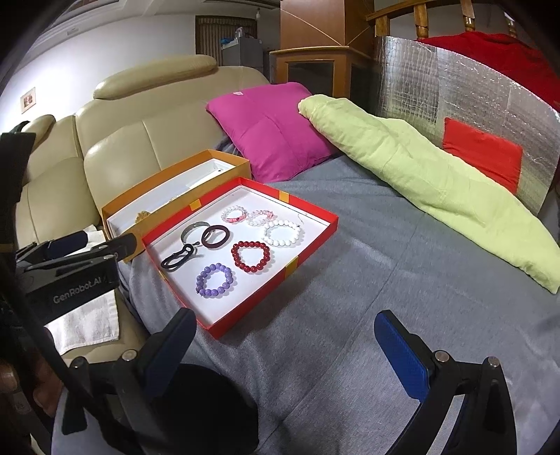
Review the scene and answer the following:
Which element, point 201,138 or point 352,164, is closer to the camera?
point 352,164

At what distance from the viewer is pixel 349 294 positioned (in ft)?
0.908

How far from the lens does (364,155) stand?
1.505ft

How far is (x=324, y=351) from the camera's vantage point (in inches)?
8.76

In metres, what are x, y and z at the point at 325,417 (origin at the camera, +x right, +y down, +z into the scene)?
(0.044, 0.178, 0.171)

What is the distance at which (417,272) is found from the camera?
300mm

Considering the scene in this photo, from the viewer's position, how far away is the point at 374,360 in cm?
20.9

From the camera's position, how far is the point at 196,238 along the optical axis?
37.3 centimetres

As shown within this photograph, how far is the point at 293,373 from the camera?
0.677 ft

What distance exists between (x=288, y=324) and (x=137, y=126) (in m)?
0.698

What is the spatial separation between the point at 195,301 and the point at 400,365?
26.6cm

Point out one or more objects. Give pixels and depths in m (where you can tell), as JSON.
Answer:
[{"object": "pink pillow", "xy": [273, 137], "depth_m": 0.502}, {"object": "red bead bracelet", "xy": [251, 257]}, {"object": "purple bead bracelet", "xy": [214, 280]}, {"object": "grey blanket", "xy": [403, 280], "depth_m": 0.290}, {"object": "light green blanket roll", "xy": [438, 189], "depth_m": 0.377}, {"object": "white bead bracelet", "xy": [282, 232]}]

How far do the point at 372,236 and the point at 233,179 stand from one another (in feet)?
1.059

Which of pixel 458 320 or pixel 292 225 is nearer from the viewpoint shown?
pixel 458 320

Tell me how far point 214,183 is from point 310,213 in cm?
22.0

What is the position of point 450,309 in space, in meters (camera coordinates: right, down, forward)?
(0.250, 0.093, 0.242)

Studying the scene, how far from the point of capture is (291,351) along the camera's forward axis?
22.5 centimetres

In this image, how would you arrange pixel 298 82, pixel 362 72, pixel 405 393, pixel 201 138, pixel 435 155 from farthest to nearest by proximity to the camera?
pixel 298 82 → pixel 362 72 → pixel 201 138 → pixel 435 155 → pixel 405 393
